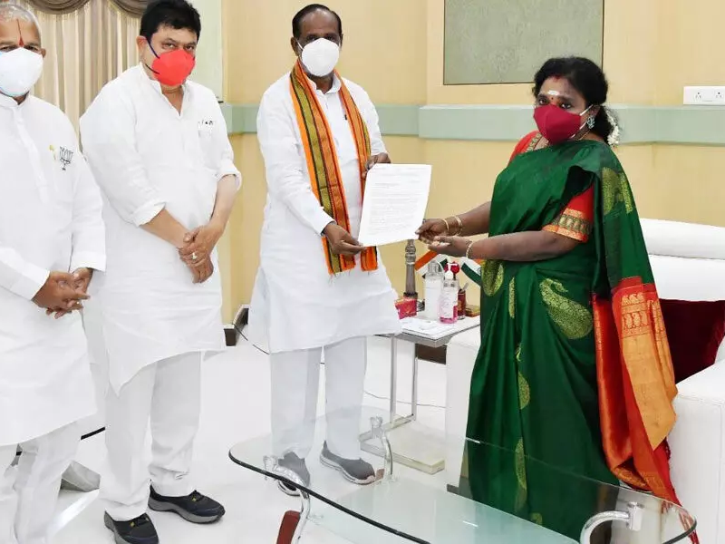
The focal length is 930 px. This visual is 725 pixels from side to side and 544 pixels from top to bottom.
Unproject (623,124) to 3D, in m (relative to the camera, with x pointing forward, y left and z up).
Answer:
(4.11, -1.16, 0.65)

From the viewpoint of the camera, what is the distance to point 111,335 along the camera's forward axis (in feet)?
8.94

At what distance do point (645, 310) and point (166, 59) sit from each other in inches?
58.8

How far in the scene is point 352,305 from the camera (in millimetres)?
3100

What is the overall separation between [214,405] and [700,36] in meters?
2.70

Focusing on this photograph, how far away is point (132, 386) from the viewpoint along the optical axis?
2.75 m

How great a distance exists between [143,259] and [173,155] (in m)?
0.32

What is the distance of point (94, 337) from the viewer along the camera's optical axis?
339 centimetres

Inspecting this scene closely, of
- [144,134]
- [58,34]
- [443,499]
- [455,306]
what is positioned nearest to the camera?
[443,499]

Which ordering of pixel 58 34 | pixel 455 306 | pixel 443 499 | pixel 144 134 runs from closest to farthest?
pixel 443 499
pixel 144 134
pixel 455 306
pixel 58 34

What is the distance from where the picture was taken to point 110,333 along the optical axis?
273cm

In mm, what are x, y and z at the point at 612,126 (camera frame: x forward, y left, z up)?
(2537, -681, 397)

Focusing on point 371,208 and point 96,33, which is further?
point 96,33

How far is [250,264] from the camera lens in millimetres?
5320

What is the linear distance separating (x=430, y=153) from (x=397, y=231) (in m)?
2.09

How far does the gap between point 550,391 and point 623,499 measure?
0.34 m

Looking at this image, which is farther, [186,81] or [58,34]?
[58,34]

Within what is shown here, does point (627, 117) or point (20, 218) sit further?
point (627, 117)

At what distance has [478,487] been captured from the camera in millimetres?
2334

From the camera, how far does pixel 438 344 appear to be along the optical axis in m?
3.32

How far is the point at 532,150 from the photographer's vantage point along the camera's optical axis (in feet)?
8.48

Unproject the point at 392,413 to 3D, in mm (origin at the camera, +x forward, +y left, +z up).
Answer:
(3054, -100, -465)

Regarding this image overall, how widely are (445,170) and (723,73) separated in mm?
1379
